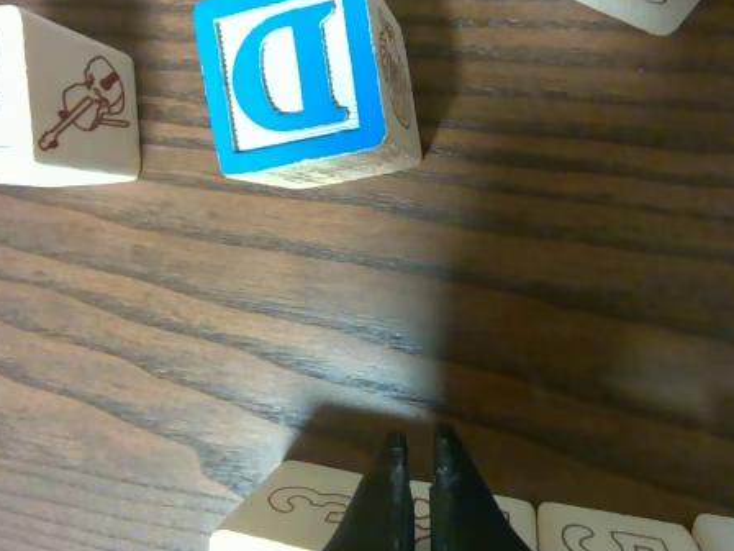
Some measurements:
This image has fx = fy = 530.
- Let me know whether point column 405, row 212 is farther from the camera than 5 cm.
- yes
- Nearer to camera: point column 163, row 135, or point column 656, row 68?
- point column 656, row 68
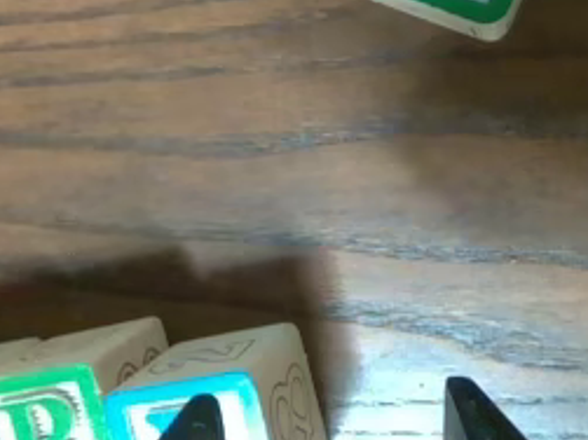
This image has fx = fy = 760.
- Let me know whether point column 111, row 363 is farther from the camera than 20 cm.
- no
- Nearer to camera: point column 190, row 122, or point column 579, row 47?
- point column 579, row 47
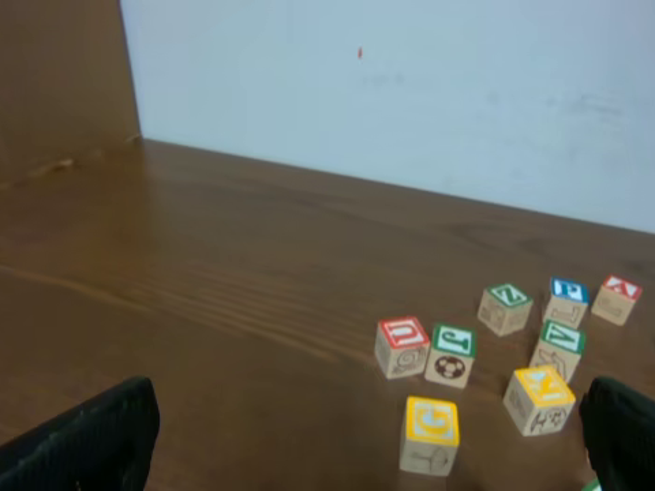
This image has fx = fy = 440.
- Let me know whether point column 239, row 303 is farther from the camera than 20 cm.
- yes
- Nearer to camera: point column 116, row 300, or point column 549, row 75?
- point column 116, row 300
